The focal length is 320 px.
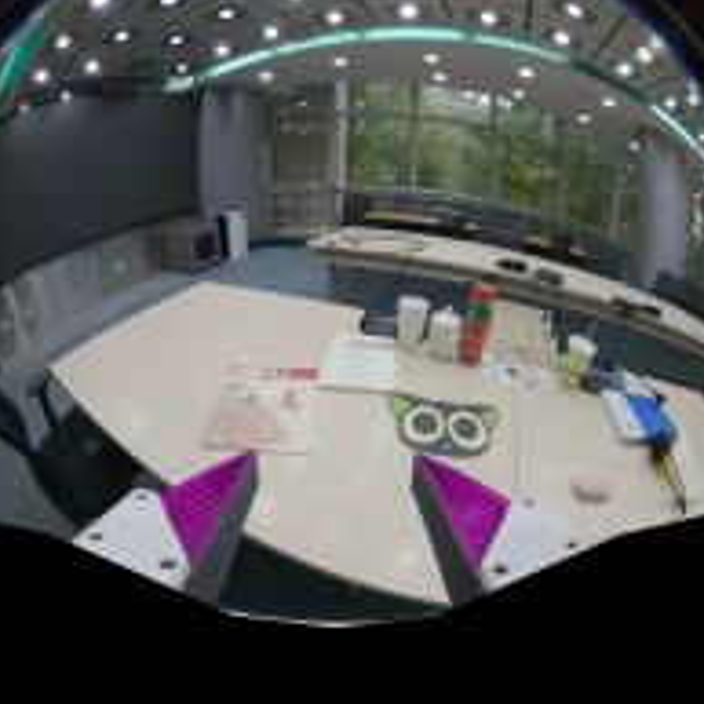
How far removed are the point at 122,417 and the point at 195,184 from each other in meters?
4.57

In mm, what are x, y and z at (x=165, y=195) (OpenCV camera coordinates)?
(-2553, -2153, 3463)

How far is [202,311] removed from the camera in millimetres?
1069

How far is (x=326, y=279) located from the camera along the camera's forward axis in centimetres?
367.4

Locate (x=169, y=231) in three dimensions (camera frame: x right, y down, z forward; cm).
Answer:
(-251.1, -165.1, 366.7)

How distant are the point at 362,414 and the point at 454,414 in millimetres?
200

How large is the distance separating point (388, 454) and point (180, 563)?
1.751 feet

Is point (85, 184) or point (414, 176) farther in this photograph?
point (414, 176)

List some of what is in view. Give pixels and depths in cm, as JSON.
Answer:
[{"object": "red-and-white printed sheet", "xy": [264, 406], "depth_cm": 66.0}, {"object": "long pale table", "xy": [147, 388], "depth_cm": 67.6}]

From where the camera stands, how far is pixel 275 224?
5.49m

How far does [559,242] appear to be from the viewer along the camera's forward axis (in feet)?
7.98

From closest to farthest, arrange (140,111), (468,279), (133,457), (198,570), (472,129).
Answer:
(198,570) < (133,457) < (468,279) < (140,111) < (472,129)

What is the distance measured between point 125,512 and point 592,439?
2.720 feet

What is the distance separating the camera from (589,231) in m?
4.11

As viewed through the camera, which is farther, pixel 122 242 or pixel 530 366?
pixel 122 242

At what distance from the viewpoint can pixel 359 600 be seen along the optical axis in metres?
0.90

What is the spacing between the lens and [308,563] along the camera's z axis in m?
0.38

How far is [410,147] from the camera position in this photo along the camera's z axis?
4394mm
